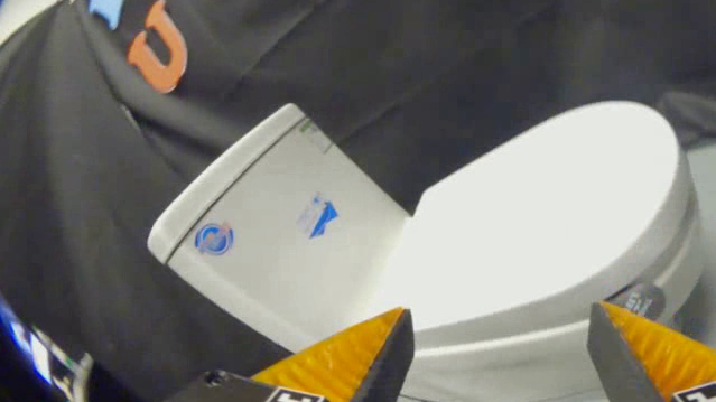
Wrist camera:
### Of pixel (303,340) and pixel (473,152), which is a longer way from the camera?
I'd go with pixel (473,152).

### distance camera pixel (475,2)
I'd say 76.3 centimetres.

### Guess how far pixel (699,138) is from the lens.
It's 65.8 centimetres away.

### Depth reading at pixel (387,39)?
91.4 centimetres.

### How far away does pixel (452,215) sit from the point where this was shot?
It's roughly 51.2 centimetres from the lens.

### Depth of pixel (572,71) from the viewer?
Looks like 79.0 centimetres.

